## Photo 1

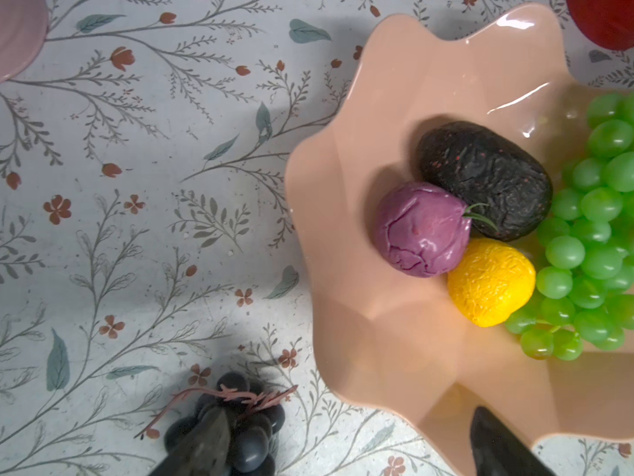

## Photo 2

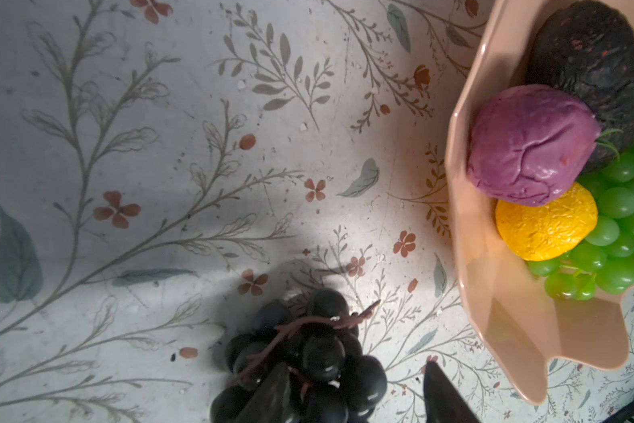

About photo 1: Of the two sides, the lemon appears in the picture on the right.
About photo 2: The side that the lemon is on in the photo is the right.
